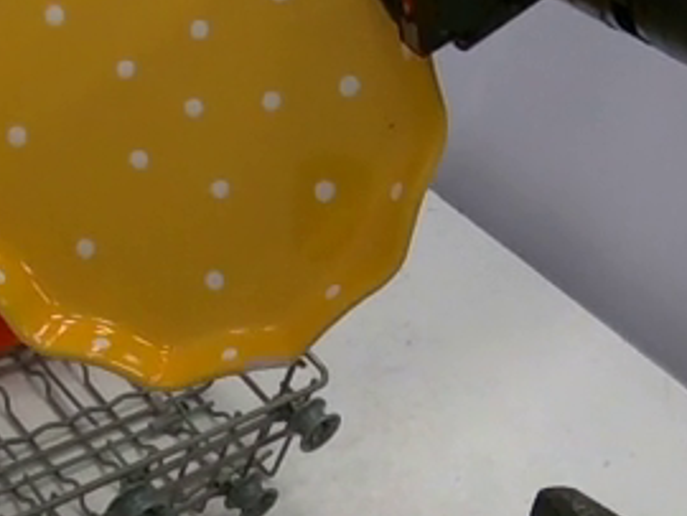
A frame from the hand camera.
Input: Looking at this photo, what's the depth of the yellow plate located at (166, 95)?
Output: Around 37.0 centimeters
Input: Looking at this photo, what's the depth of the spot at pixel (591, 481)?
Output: Around 72.4 centimeters
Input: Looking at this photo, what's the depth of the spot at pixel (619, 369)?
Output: Around 84.3 centimeters
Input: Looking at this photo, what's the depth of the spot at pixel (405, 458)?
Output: Around 68.2 centimeters
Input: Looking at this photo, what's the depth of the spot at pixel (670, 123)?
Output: Around 86.2 centimeters
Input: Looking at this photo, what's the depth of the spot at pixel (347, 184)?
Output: Around 36.9 centimeters
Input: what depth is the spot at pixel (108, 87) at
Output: Around 37.1 centimeters
